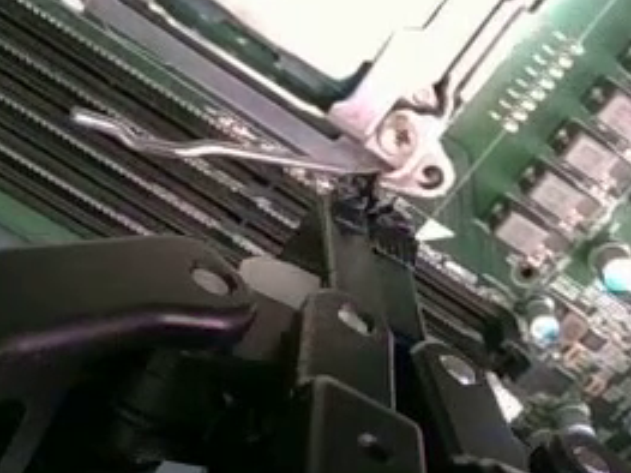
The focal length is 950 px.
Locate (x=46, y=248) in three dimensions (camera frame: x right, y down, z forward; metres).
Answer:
(-0.029, 0.001, 0.102)

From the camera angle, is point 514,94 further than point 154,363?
Yes

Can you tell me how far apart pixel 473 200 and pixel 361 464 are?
124 millimetres

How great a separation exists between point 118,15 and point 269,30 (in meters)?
0.03

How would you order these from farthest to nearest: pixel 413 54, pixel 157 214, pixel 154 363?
pixel 157 214 > pixel 413 54 > pixel 154 363

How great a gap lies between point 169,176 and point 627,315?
0.11 meters

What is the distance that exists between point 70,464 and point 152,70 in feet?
0.35

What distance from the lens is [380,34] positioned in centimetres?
18.4

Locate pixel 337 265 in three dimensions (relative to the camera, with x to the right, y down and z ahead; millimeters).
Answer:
(3, 4, 142)

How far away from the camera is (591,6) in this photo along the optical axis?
18.8 centimetres

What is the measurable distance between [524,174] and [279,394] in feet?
0.36

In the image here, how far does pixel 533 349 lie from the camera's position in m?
0.21

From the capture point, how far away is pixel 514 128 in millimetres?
198

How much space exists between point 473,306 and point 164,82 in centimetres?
8.3

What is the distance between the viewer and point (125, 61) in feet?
0.63

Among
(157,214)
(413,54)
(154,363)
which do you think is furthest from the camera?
(157,214)

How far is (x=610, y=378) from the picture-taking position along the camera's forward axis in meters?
0.23

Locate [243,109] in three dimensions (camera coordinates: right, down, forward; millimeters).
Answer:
(-15, -26, 196)

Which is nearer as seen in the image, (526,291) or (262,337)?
(262,337)

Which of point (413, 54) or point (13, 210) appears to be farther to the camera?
point (13, 210)

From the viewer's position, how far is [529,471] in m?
0.11

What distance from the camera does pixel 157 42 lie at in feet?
0.62

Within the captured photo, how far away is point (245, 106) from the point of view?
196mm
